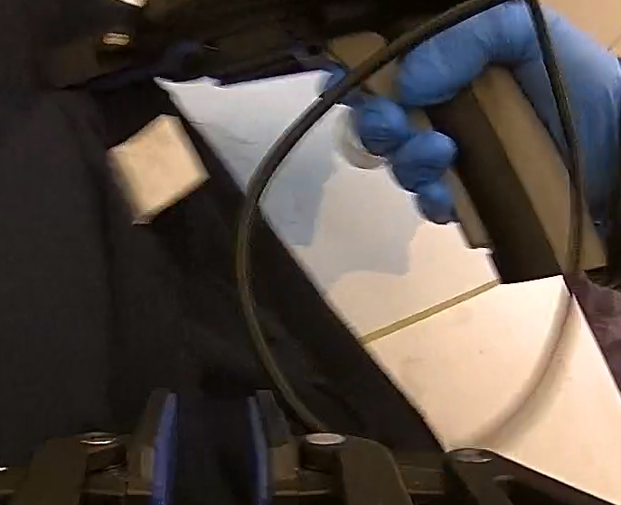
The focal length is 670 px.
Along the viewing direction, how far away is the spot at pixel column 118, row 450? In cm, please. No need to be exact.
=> ~10 cm
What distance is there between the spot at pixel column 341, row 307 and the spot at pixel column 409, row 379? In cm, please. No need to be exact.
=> ~5 cm
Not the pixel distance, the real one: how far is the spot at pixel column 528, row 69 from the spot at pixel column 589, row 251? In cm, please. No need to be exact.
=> ~7 cm
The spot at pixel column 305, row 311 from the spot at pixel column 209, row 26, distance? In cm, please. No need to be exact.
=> ~12 cm
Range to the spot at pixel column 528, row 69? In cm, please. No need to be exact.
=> ~23 cm
